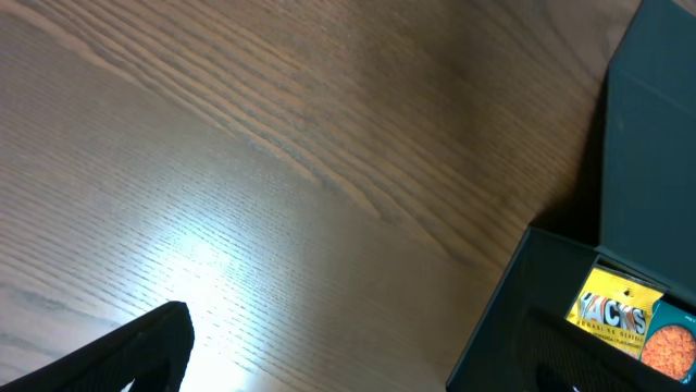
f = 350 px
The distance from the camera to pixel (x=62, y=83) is 266 millimeters.
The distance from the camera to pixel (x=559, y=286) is 272 millimeters.
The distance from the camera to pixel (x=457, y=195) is 321 millimeters.
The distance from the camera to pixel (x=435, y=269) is 328 millimeters.
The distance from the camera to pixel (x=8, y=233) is 276 millimeters.
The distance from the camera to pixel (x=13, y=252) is 278 millimeters.
